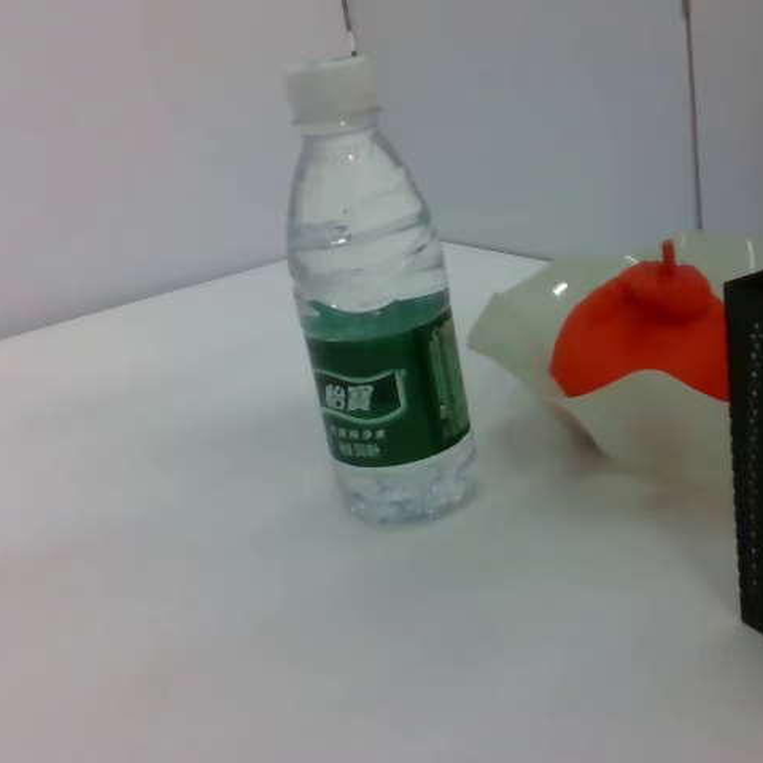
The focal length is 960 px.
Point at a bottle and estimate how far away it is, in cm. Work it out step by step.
Position in the image: (363, 242)
Endpoints: (328, 62), (415, 520)
Size in the image = √((415 − 328)² + (520 − 62)²) = 466 px
True size ≈ 17.8 cm
Distance from the camera = focal length × true size / size in the image = 960 × 17.8 / 466 = 36.7 cm
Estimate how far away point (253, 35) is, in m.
0.829
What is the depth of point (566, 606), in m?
0.327
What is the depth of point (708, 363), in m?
0.403
